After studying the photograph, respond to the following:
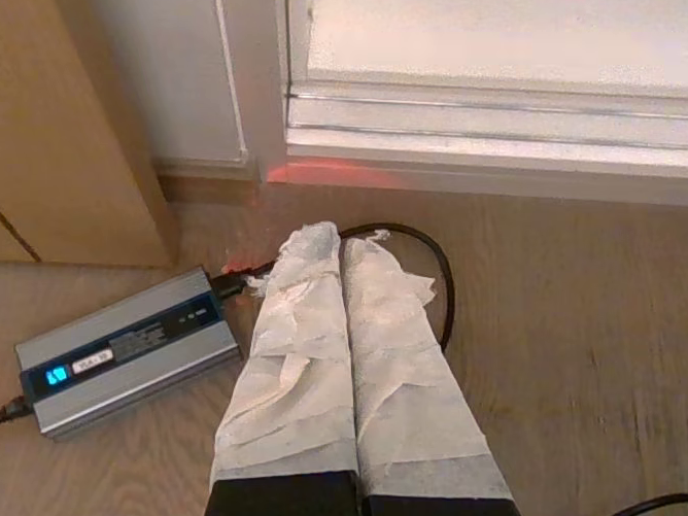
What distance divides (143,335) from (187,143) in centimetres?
22.9

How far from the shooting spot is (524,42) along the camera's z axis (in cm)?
86.9

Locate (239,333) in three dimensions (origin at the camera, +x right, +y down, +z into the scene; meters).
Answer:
(-0.123, 0.087, 0.769)

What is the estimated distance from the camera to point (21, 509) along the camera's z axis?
68.5 cm

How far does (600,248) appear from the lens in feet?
2.774

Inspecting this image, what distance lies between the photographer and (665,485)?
0.732 meters

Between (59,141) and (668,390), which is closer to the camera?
(59,141)

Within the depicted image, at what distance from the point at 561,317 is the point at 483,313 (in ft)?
0.293

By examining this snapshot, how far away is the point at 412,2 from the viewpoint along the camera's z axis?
0.887 meters

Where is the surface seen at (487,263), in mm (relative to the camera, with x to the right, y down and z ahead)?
(168, 7, 829)

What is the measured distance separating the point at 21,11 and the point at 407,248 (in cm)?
51.4

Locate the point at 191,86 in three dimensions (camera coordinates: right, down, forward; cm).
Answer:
(-15.9, -17.7, 68.4)

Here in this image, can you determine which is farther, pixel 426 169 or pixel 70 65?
pixel 426 169

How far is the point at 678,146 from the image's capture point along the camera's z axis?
2.707 feet

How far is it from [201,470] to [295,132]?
40.6 centimetres

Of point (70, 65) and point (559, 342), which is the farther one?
point (559, 342)

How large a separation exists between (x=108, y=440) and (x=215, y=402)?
0.126 meters

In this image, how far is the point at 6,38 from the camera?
0.440 metres

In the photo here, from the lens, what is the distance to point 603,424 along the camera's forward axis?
755mm

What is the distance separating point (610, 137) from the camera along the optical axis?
825 mm

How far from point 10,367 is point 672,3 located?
3.054 feet
